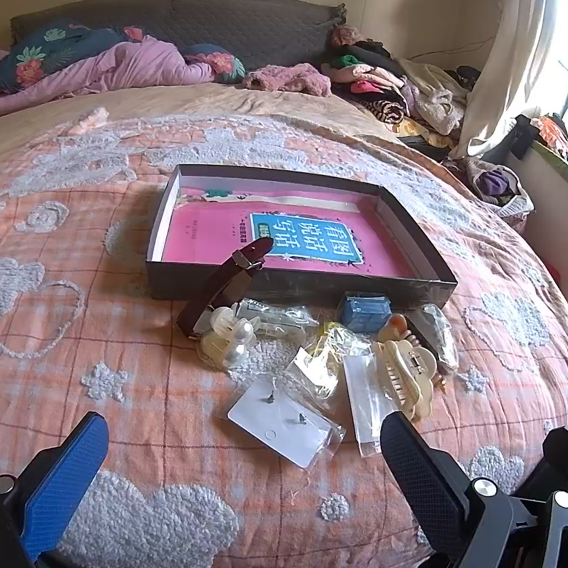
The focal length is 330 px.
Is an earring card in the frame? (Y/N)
Y
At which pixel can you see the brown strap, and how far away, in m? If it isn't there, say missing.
(221, 284), 0.233 metres
